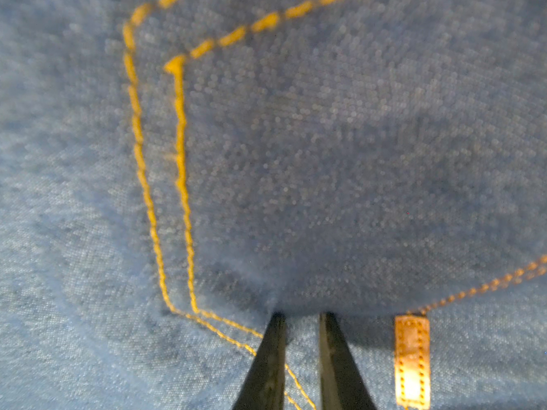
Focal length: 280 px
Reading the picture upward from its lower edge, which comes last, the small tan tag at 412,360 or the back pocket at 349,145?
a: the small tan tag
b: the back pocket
b
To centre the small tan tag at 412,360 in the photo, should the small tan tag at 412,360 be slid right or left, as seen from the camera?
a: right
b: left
b
